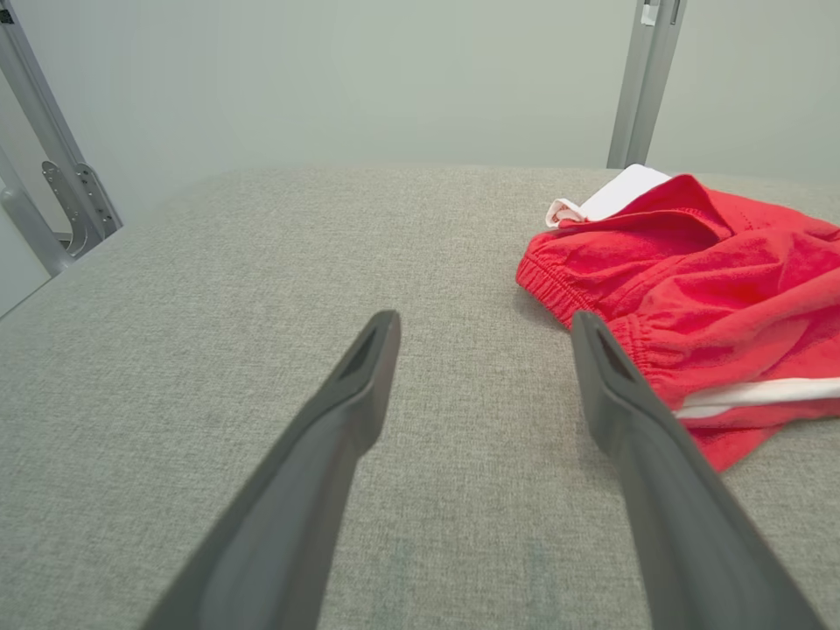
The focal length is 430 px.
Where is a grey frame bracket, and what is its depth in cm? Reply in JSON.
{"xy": [657, 23], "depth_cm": 61.6}
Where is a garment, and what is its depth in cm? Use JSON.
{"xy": [785, 320], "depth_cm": 17.8}
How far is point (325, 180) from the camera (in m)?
0.40
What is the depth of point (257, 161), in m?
0.77
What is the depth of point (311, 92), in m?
0.69
